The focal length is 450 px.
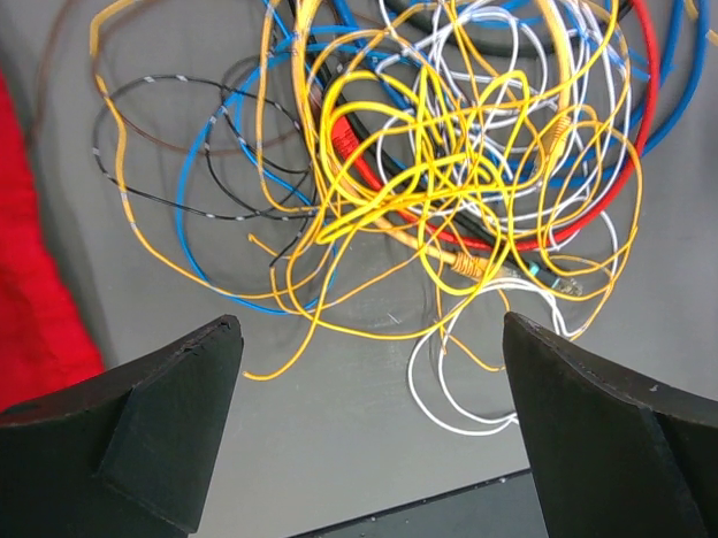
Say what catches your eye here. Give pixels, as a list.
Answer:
- cables [453,163]

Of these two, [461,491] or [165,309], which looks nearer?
[165,309]

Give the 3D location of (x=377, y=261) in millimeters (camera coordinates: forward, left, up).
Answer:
(258, -11, 4)

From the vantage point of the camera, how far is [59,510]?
0.067 meters

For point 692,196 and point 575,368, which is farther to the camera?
point 692,196

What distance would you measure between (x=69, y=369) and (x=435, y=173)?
0.194 m

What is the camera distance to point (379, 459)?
274 millimetres

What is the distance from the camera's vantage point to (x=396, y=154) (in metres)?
0.253

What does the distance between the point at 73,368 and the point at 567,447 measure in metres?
0.213

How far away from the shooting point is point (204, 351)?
118 mm

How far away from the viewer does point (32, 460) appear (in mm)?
60

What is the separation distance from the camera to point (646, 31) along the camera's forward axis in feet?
0.935

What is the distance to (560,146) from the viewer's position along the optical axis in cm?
25.9

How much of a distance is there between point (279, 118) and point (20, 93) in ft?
0.377

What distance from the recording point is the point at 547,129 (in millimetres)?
265

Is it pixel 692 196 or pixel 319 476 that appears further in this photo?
pixel 692 196

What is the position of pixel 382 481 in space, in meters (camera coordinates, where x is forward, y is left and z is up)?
(0.277, -0.015, -0.131)

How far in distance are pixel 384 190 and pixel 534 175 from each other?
0.323ft
